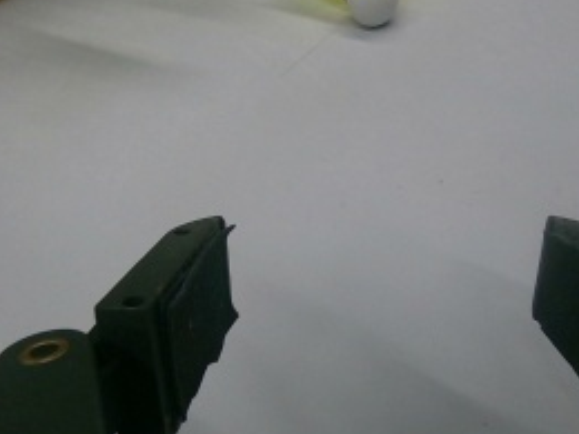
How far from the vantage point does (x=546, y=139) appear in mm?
173

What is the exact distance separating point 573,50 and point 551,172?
0.285 ft

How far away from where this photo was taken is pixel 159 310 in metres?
0.070

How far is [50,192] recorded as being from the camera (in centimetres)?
20.7

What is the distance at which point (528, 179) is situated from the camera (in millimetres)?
161

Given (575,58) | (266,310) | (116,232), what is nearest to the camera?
(266,310)

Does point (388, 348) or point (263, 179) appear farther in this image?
point (263, 179)

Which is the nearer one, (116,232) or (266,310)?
(266,310)

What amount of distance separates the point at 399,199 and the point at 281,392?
77 mm

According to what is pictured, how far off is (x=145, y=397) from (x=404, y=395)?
71mm

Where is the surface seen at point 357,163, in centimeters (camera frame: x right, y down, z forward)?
(2.6, -2.0, 18.3)

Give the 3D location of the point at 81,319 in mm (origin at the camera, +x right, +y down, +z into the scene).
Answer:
(-64, 32, 156)

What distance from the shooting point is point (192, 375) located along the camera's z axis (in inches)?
3.12

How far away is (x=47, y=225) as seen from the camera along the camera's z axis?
192 mm

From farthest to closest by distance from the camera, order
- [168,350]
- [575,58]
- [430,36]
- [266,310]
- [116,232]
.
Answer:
[430,36], [575,58], [116,232], [266,310], [168,350]

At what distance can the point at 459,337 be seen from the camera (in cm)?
12.6

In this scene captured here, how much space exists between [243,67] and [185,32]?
0.062 m

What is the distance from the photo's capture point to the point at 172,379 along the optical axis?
0.072 meters

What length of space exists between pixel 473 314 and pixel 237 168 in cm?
10.7

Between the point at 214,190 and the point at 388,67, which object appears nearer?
the point at 214,190

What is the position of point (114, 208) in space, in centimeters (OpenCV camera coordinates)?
(-6.6, -0.3, 19.3)

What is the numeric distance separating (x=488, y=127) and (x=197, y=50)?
0.164 m

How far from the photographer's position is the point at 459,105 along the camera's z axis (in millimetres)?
196
